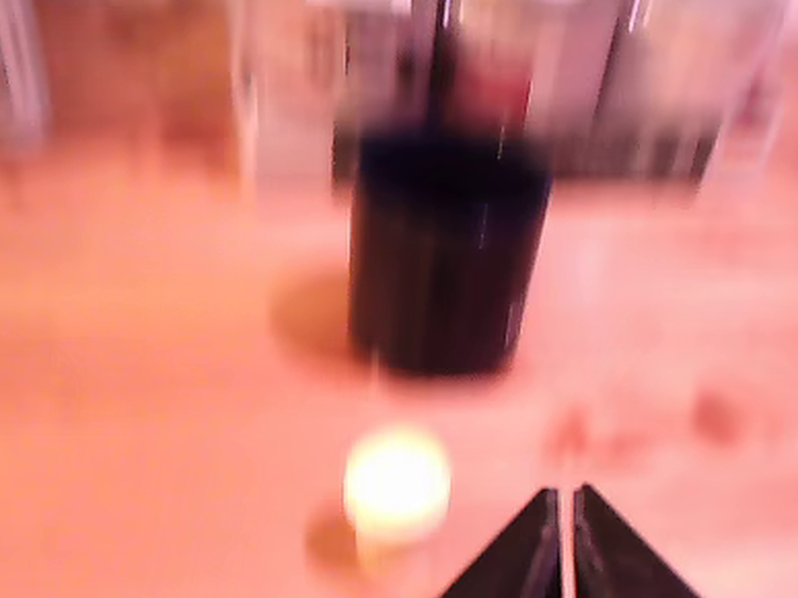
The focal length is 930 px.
[INFO] estimated width of the cup at pixel 430,241: 0.075 meters
[INFO] max dimension of the cup at pixel 430,241: 0.109 meters
